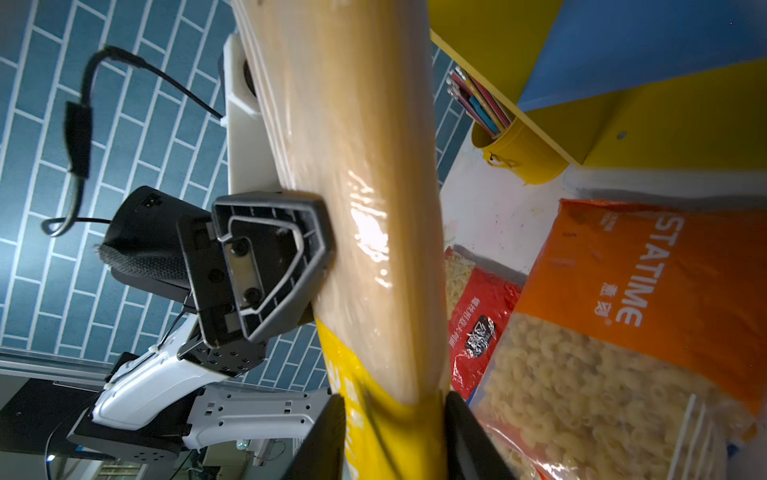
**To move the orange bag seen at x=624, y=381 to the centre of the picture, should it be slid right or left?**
left

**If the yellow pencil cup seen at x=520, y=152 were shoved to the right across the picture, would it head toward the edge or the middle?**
the edge

